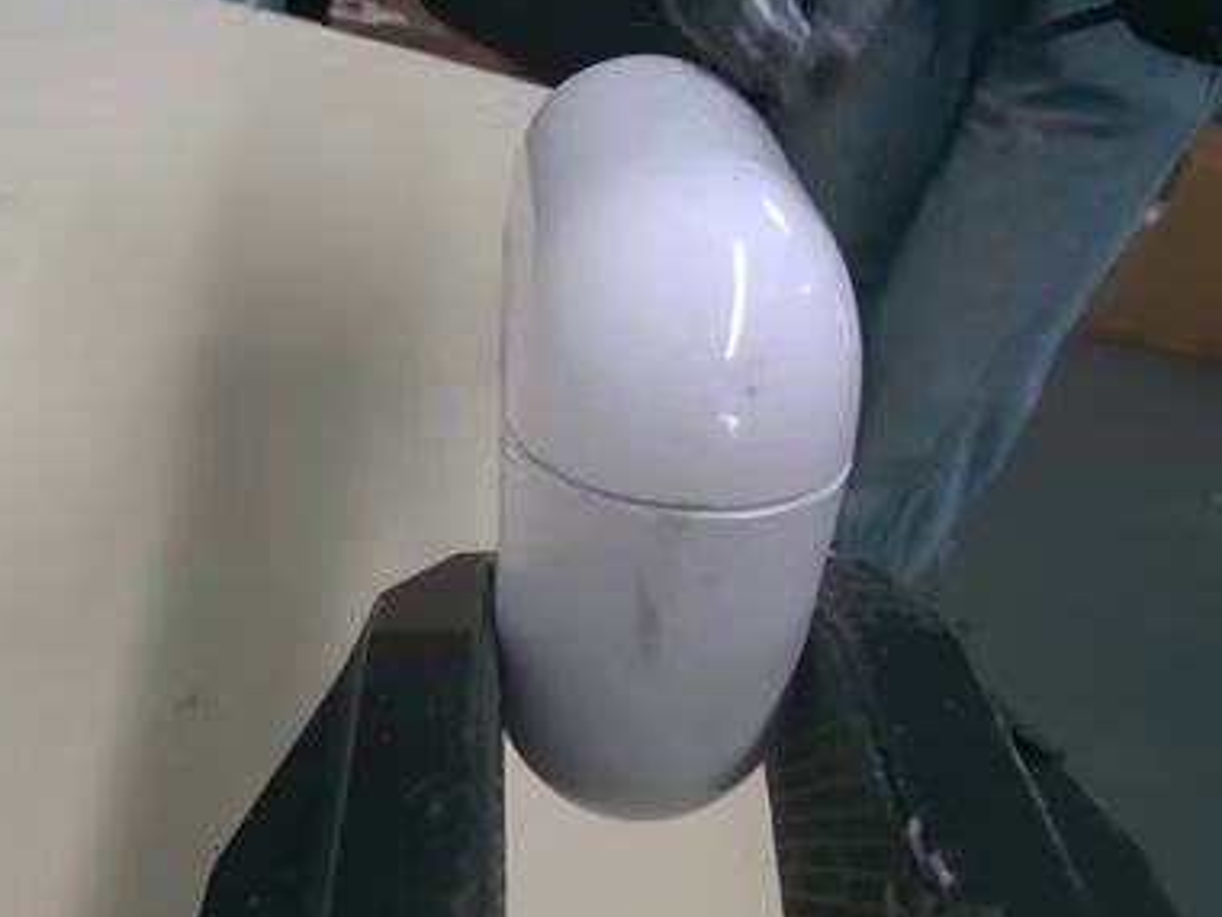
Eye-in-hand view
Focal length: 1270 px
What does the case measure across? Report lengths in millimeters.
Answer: 20mm
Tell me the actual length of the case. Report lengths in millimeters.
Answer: 47mm
